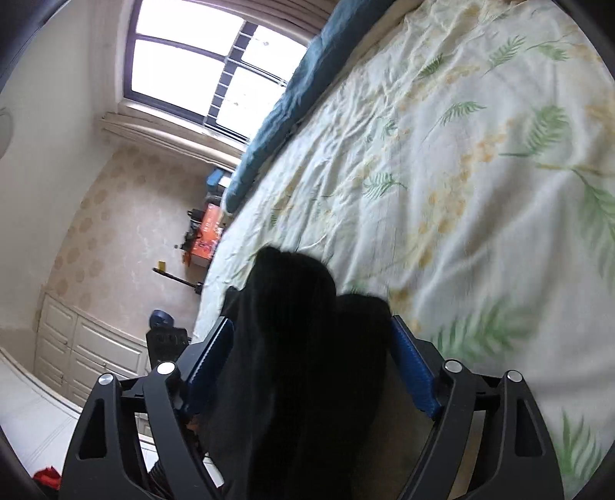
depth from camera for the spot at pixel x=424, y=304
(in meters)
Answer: About 0.109 meters from the camera.
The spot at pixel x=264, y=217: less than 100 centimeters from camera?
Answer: Yes.
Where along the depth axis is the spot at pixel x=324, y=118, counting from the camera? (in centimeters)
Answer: The spot at pixel x=324, y=118 sits about 43.3 centimeters away.
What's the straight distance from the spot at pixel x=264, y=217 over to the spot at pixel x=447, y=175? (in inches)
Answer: Straight line: 17.8 inches.
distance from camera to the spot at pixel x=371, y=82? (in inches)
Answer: I'd say 11.7 inches.
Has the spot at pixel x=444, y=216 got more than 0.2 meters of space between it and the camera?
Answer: No.
